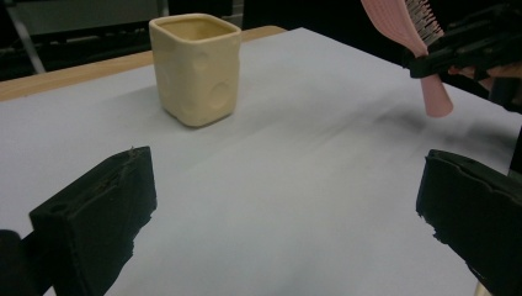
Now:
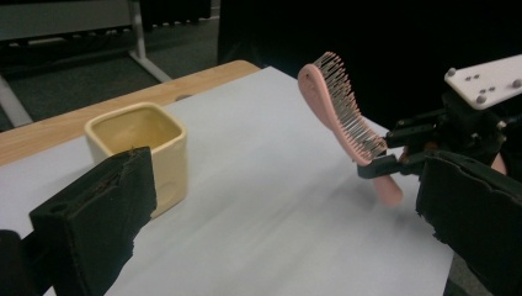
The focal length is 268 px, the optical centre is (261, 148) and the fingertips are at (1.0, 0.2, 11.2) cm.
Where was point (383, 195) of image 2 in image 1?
[433, 102]
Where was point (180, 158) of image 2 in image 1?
[233, 57]
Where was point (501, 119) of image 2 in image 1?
out of view
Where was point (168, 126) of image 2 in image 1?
[221, 29]
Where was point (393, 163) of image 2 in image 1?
[447, 55]
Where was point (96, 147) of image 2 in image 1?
[164, 34]
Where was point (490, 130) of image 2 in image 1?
out of view
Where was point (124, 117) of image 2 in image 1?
[184, 24]
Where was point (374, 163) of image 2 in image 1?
[429, 57]
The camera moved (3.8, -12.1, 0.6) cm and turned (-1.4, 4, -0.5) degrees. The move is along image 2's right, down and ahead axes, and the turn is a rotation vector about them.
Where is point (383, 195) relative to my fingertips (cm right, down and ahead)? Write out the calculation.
Match in image 1: (433, 102)
Lens distortion: small
Without the rotation = (433, 102) rotated by (1.4, -4, 0.5) degrees = (409, 99)
Disparity in y = 99 - 195 = -96 px
Pixels from centre = 99 - 148 = -49 px
Depth = (focal length · move down - pixels from centre · move ahead) / disparity = (268 · (-12.1) - (-49) · 0.6) / (-96) = (-3242.8 - (-29.4)) / (-96) = -3213.4 / (-96) = 33.5 cm
Right of the camera ≈ 15.4 cm
Down from the camera ≈ 5.9 cm
Offset = (right, down, depth) - fingertips = (15.4, 5.9, 33.5) - (1.0, 0.2, 11.2) = (14.4, 5.7, 22.3) cm
If I closed now, would that point be between the fingertips? no
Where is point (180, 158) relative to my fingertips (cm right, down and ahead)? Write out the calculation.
Match in image 1: (233, 57)
Lens distortion: small
Without the rotation = (233, 57) rotated by (1.4, -4, 0.5) degrees = (214, 48)
Disparity in y = 48 - 158 = -110 px
Pixels from centre = 48 - 148 = -100 px
Depth = (focal length · move down - pixels from centre · move ahead) / disparity = (268 · (-12.1) - (-100) · 0.6) / (-110) = (-3242.8 - (-60)) / (-110) = -3182.8 / (-110) = 28.9 cm
Right of the camera = (x - centre x) · depth / focal length = (180 - 261) · 28.9 / 268 = -8.7 cm
Down from the camera = (y - centre y) · depth / focal length = (158 - 148) · 28.9 / 268 = 1.1 cm
Offset = (right, down, depth) - fingertips = (-8.7, 1.1, 28.9) - (1.0, 0.2, 11.2) = (-9.7, 0.9, 17.7) cm
If I closed now, would that point be between the fingertips? no
